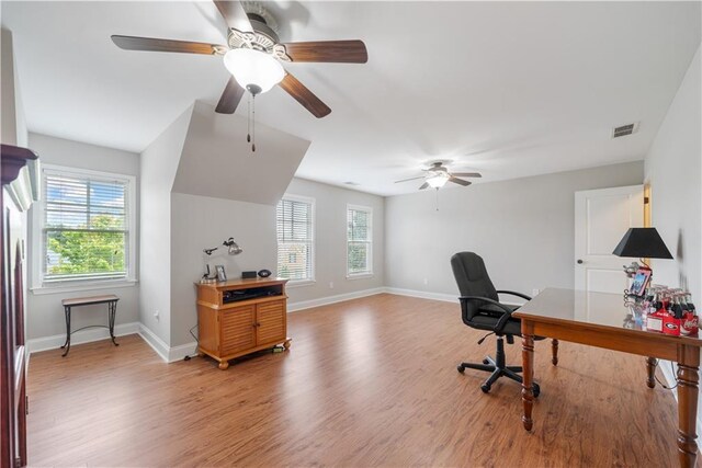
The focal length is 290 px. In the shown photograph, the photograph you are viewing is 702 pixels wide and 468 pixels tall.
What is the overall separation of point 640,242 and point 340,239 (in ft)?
15.4

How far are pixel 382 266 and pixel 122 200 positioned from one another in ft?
17.3

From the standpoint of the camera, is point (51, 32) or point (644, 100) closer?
point (51, 32)

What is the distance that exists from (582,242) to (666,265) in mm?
1913

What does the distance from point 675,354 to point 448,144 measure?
8.99 feet

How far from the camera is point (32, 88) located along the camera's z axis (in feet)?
7.74

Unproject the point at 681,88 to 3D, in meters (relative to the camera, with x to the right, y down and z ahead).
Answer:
(2.51, -1.11, 2.24)

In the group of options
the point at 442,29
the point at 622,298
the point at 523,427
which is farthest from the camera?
the point at 622,298

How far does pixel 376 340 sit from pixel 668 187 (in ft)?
10.8

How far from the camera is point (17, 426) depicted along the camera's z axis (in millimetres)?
1238

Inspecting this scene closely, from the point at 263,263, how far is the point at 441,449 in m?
2.92

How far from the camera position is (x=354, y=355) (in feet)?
10.7

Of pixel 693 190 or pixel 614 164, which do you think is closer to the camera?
pixel 693 190

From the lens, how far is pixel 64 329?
3482mm

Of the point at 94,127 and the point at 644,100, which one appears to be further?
the point at 94,127

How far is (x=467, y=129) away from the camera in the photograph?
314 centimetres

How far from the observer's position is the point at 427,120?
2900mm

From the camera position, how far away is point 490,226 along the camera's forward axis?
575 centimetres

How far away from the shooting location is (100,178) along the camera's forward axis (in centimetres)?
378

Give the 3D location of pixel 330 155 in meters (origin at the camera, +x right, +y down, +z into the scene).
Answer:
(-0.28, -1.08, 4.05)

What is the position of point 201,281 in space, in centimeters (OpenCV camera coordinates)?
(-167, 52, 328)

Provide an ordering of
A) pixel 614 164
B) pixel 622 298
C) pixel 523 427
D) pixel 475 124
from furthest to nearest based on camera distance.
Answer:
pixel 614 164
pixel 475 124
pixel 622 298
pixel 523 427

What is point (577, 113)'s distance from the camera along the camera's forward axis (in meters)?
2.74
